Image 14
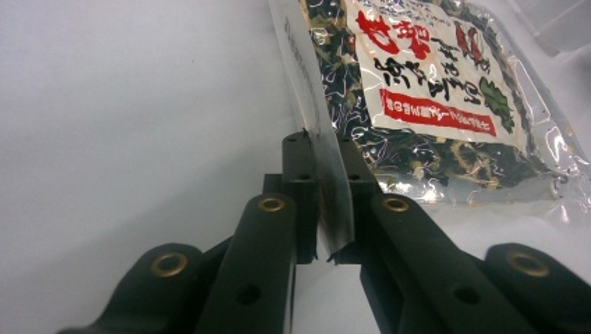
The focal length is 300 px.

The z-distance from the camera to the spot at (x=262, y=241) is 6.3 cm.
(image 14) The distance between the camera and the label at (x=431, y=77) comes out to 15.4 cm.
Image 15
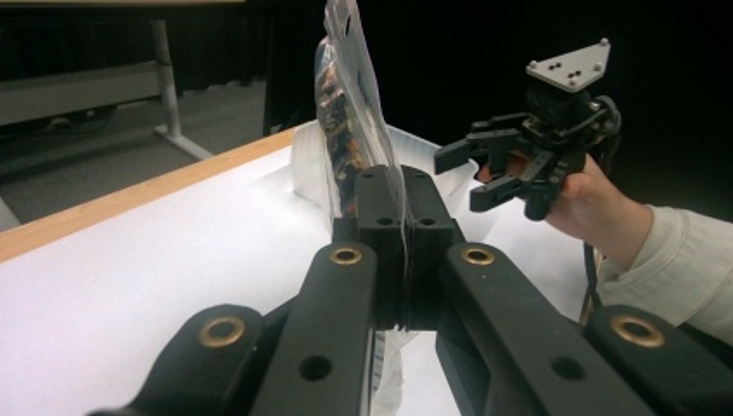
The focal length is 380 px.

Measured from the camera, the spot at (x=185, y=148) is 178.3 cm away.
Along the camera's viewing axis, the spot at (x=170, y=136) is 181.4 cm out.
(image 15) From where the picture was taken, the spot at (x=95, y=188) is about 150.3 cm away.
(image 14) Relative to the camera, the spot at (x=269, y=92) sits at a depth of 13.1 cm.
